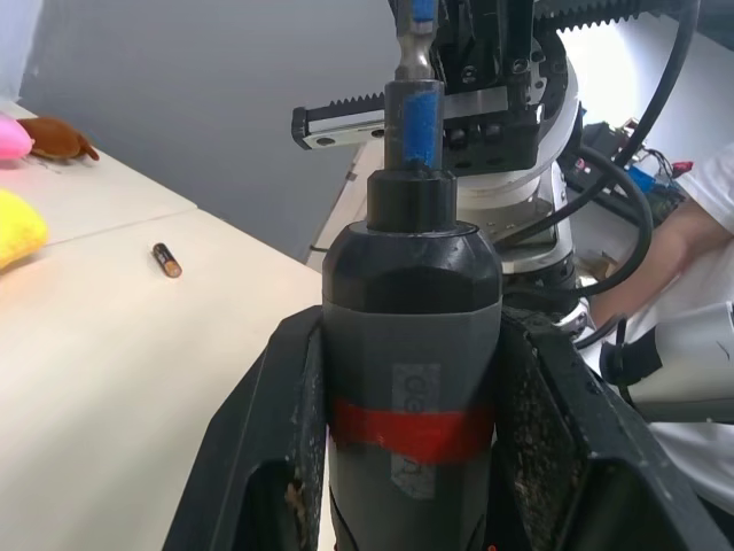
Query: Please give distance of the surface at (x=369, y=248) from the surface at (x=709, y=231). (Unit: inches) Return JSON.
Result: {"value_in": 36.1}
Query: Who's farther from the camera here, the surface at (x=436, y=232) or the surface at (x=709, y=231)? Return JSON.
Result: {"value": "surface at (x=709, y=231)"}
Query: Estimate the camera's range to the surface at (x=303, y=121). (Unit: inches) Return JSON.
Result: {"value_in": 5.3}
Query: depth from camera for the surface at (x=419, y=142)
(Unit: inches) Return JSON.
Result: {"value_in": 3.1}
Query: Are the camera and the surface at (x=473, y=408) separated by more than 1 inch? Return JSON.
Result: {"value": true}
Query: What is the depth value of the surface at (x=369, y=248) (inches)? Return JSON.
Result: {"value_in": 2.9}
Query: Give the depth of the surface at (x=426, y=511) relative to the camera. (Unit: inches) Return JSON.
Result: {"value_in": 3.1}
